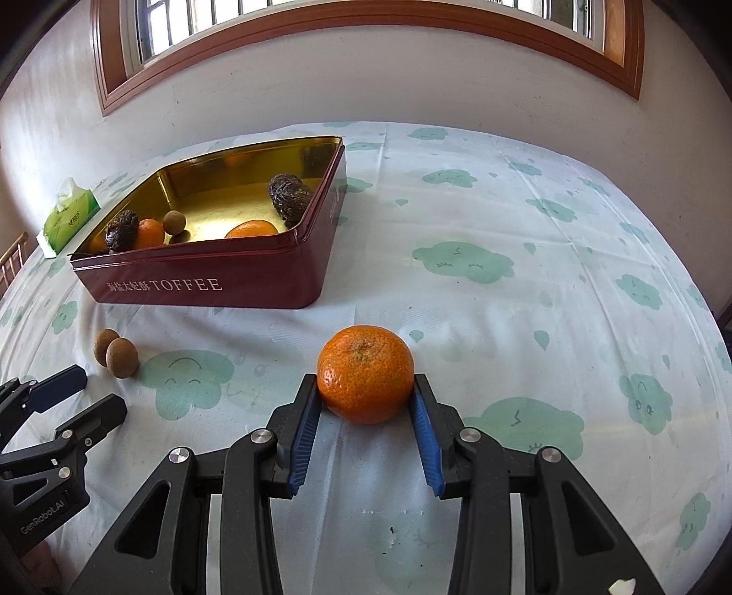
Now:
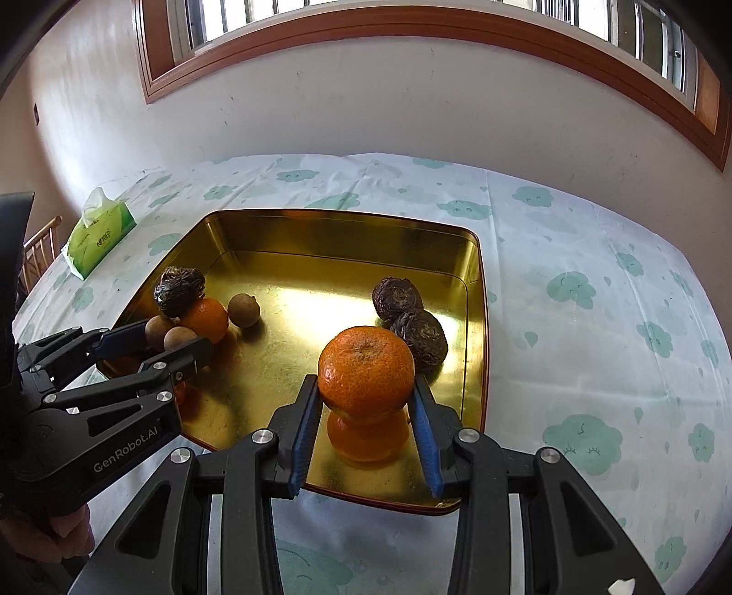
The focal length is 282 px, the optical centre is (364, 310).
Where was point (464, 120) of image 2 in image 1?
[373, 90]
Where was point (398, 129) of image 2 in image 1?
[317, 107]
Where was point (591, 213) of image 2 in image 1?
[488, 141]
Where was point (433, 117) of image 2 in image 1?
[346, 92]
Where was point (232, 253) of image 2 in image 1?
[177, 200]
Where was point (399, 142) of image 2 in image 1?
[319, 118]
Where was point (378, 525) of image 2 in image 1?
[260, 326]
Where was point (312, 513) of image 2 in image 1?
[209, 327]
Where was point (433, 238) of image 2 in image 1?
[314, 150]
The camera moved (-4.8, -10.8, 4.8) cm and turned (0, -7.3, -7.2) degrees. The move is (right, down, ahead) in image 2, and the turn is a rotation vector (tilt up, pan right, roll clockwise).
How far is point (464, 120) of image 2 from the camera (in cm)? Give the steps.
Match in image 1: (373, 90)
Lens distortion: too large to triangulate
Depth by eye ≈ 40.5 cm
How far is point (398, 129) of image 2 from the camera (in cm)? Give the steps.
Match in image 1: (317, 107)
Lens distortion: too large to triangulate
Depth by eye ≈ 46.2 cm
